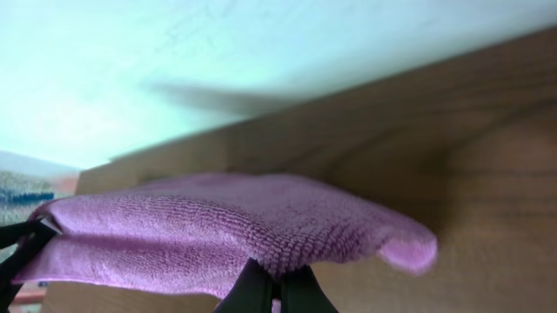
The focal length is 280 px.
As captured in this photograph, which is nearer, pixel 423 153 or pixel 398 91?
pixel 423 153

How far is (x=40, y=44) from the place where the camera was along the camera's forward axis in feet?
1.17

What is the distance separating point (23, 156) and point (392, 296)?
1.03 m

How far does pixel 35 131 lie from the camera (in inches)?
25.19

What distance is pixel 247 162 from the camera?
1.328 ft

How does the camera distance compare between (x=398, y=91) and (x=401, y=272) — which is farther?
(x=398, y=91)

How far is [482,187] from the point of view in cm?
22.9

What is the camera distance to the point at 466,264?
221mm

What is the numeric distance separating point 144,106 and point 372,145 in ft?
1.23

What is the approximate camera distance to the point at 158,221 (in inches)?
5.70

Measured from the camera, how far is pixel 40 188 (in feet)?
3.07

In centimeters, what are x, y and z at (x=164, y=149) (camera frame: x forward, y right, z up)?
(56.0, -22.2, 1.2)

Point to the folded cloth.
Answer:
(218, 227)

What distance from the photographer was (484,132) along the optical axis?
0.24 meters

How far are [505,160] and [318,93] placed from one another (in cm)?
20.8

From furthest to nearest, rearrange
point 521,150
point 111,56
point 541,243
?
point 111,56 > point 521,150 > point 541,243

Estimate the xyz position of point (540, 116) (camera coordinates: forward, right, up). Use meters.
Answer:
(0.221, 0.208, 0.030)

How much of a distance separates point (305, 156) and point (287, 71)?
107mm
